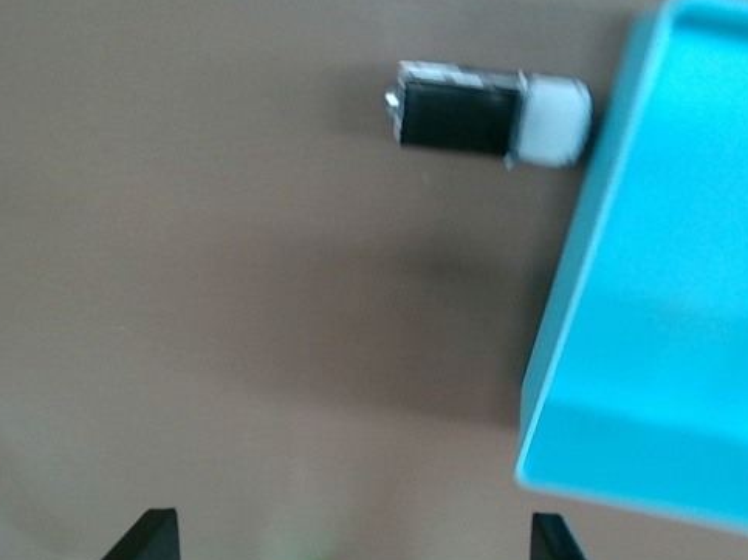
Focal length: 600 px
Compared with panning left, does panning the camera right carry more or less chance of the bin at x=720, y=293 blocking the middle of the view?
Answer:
More
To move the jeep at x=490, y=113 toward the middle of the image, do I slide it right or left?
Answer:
Left
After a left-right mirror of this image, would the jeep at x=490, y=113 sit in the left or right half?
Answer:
Left
